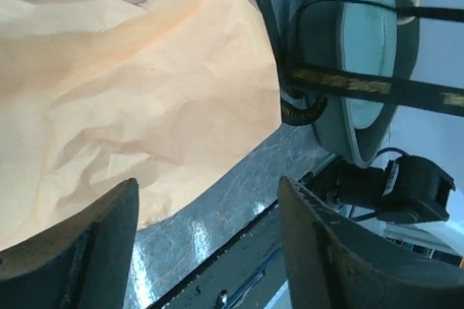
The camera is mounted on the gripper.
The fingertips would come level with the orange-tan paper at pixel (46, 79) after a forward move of 6.2 centimeters.
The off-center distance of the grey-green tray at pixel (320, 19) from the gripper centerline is 11.9 centimeters to the right.
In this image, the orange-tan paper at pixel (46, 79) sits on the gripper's left.
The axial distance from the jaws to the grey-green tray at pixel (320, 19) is 28.6 centimeters.
